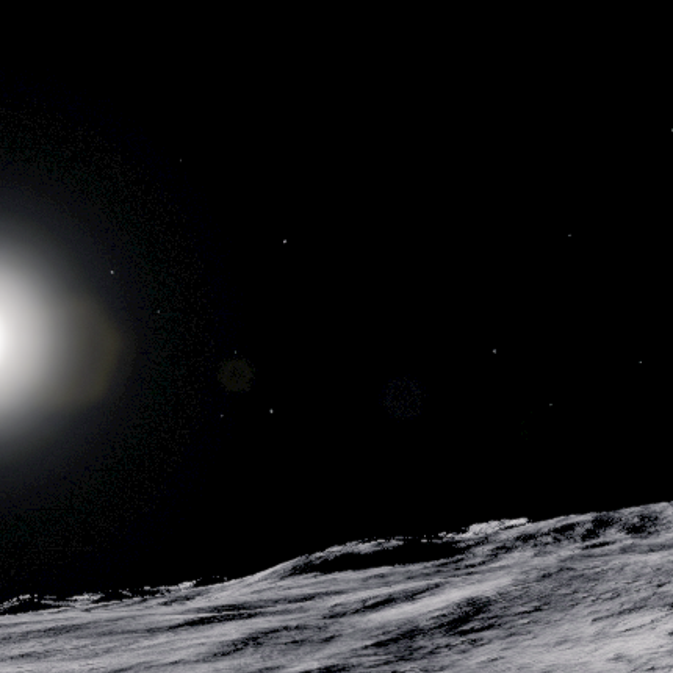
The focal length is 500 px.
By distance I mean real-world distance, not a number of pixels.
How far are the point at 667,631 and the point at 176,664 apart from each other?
31.0 metres

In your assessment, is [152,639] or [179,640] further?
[152,639]

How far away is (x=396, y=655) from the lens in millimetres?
30756

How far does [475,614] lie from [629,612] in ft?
37.1

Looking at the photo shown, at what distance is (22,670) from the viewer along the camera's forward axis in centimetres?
3627

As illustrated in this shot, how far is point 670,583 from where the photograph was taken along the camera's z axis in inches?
1587

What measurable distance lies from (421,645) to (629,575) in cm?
2607

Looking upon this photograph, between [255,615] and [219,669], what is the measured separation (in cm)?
3491

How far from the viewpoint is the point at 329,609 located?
2349 inches

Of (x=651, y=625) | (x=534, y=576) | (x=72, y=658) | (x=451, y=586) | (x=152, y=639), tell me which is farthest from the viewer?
(x=451, y=586)

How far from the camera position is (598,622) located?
3275cm

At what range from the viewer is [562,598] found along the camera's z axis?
40832mm

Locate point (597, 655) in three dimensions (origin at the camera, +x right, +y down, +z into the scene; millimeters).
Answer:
(13362, 16687, 25014)

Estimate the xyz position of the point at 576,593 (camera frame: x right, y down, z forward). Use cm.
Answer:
(2029, 2235, 4171)

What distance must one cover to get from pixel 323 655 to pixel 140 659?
49.4 ft

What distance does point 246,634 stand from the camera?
42.9 m

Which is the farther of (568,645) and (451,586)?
(451,586)

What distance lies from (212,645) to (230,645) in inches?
74.9

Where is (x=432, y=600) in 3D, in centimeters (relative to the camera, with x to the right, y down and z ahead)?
(1034, 2926, 5242)

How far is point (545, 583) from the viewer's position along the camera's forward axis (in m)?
49.5

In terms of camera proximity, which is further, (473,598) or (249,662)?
(473,598)

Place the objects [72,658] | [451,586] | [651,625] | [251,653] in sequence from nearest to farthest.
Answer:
[651,625]
[251,653]
[72,658]
[451,586]

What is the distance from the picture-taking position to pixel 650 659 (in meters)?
22.9
